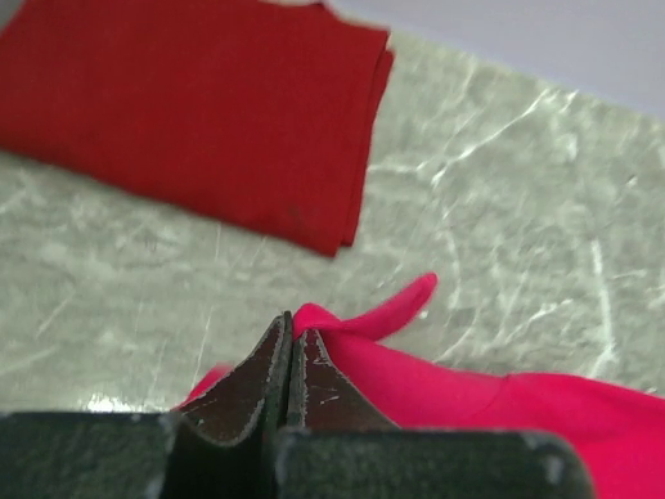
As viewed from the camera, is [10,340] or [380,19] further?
[380,19]

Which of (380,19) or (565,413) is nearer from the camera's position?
(565,413)

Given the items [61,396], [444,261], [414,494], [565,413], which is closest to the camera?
[414,494]

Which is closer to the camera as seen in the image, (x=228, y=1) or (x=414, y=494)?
(x=414, y=494)

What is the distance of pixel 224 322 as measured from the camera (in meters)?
0.316

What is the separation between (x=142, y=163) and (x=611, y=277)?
36.2 cm

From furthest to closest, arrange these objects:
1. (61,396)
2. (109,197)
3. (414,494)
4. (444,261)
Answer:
(444,261)
(109,197)
(61,396)
(414,494)

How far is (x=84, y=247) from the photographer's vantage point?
31.7 cm

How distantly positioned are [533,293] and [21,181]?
1.210 feet

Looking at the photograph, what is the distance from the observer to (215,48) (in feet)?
1.252

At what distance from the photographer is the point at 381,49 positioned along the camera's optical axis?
421 millimetres

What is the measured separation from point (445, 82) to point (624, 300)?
0.776ft

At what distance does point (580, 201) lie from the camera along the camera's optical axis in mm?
432

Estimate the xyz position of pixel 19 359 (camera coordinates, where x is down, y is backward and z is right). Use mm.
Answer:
(63, -279, -180)

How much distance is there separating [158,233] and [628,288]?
35.9cm

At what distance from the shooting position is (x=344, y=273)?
35.1 cm

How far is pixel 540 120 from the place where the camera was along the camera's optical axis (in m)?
0.467

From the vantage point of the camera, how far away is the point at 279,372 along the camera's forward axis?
101mm

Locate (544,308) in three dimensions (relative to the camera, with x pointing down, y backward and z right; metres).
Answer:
(0.044, -0.376, 0.157)

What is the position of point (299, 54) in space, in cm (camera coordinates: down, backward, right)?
(-15.2, -39.9, -2.6)

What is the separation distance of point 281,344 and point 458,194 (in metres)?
0.315

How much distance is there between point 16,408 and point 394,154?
31.2cm

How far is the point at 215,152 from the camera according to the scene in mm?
338
